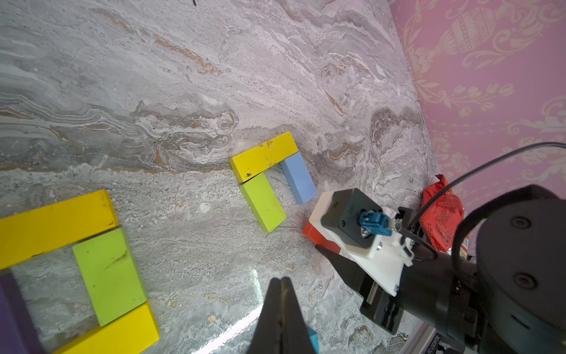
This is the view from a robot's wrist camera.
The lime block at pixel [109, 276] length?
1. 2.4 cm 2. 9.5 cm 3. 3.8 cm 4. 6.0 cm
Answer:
4.
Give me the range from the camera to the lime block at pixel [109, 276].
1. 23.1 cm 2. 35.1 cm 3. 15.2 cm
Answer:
3.
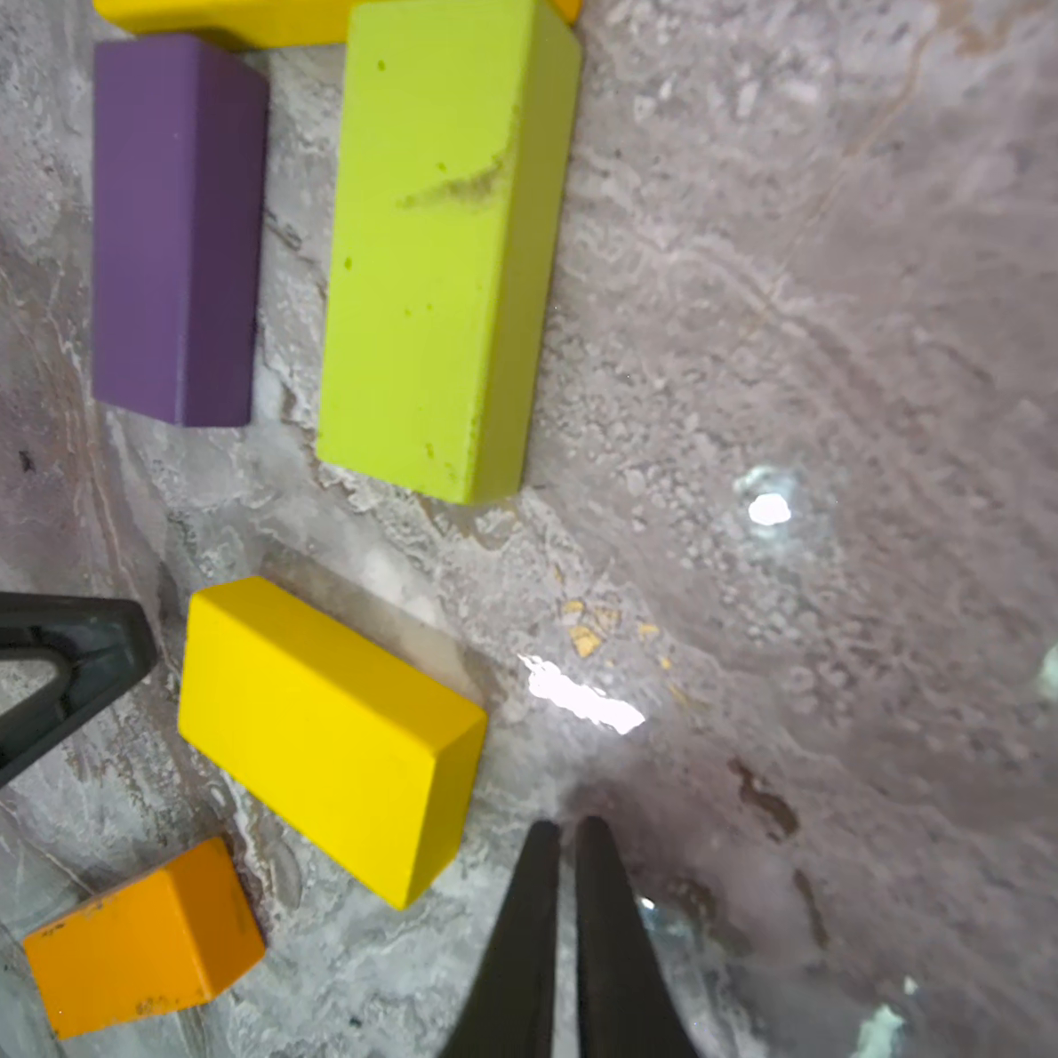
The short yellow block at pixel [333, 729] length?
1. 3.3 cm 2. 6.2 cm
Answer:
2.
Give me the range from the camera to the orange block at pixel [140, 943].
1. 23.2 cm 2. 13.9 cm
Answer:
2.
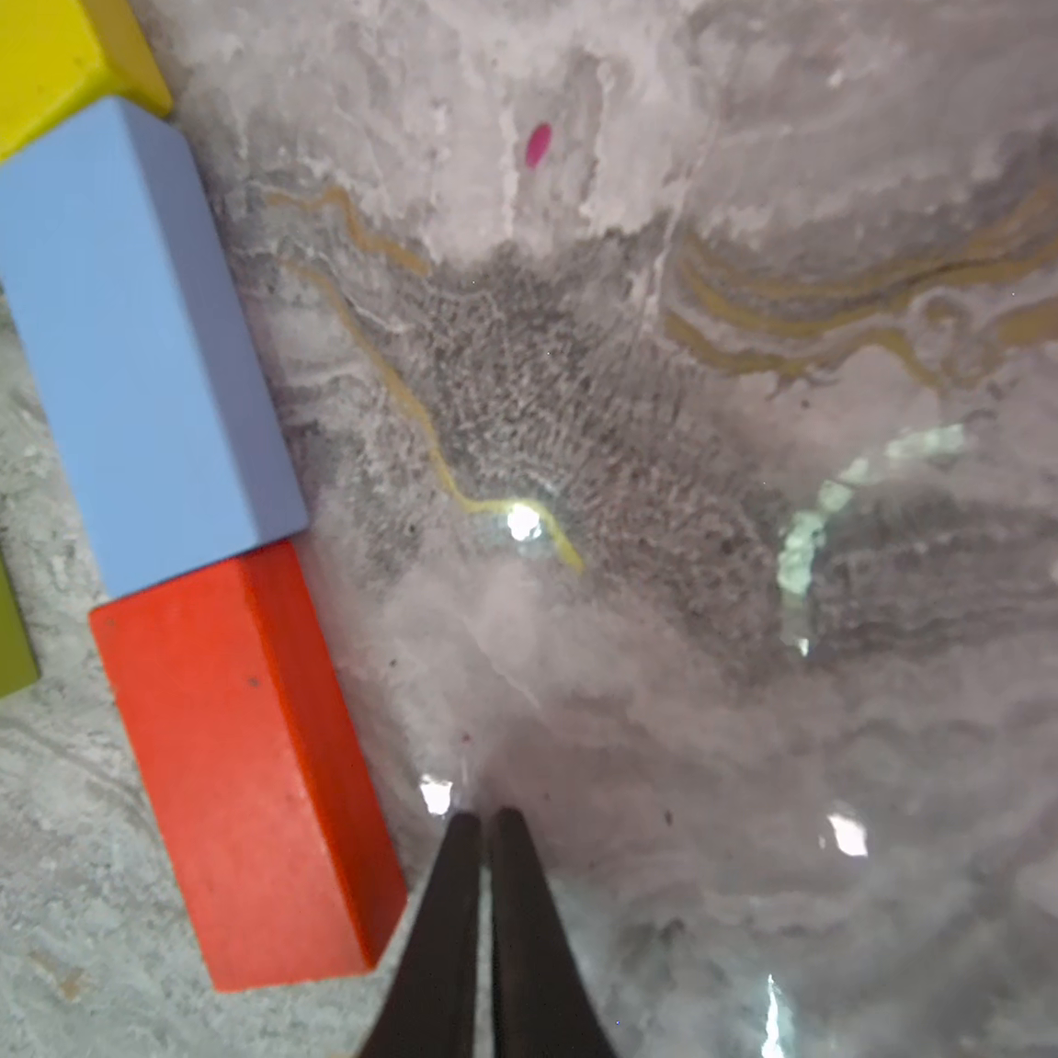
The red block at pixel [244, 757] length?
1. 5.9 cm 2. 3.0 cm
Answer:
1.
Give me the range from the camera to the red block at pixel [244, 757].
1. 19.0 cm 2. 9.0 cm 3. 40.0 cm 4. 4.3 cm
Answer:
2.
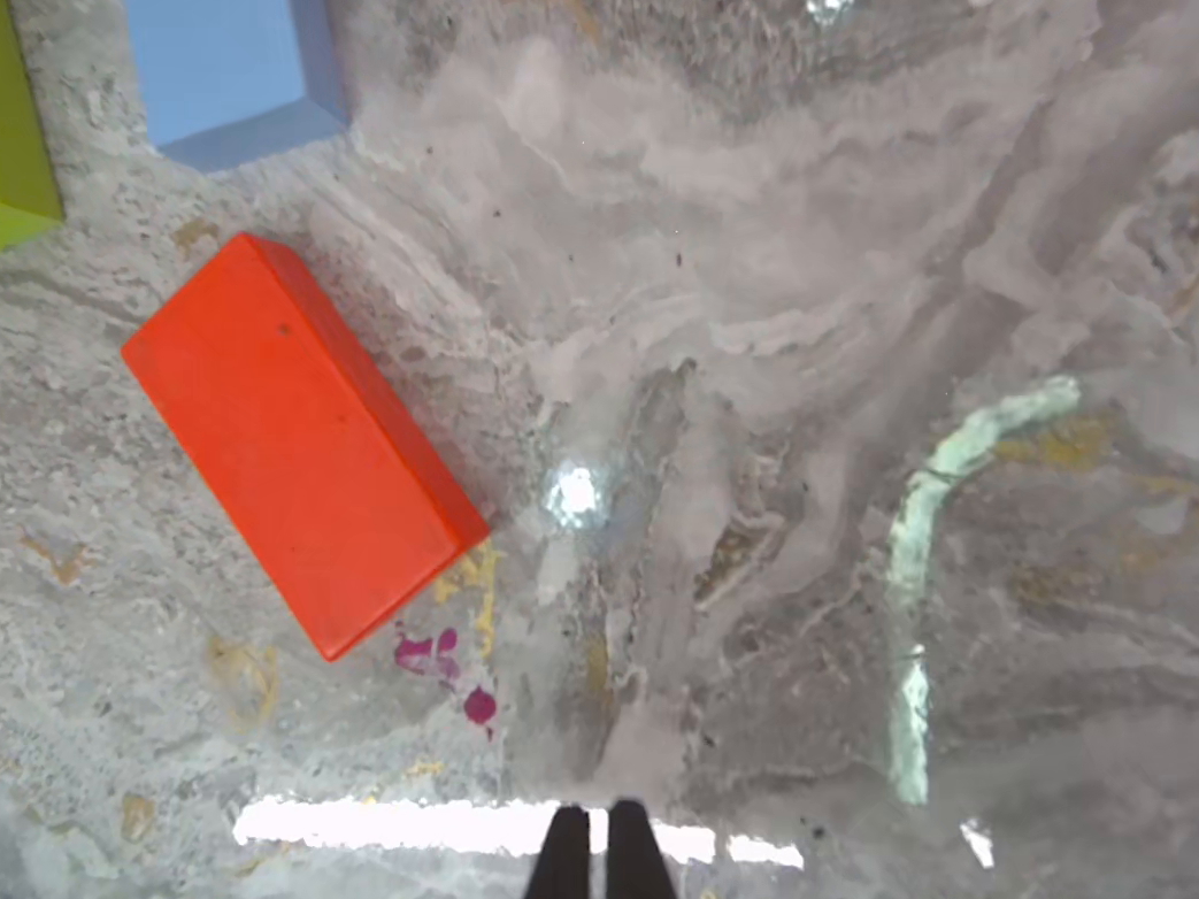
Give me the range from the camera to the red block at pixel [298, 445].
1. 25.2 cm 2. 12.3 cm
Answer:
2.
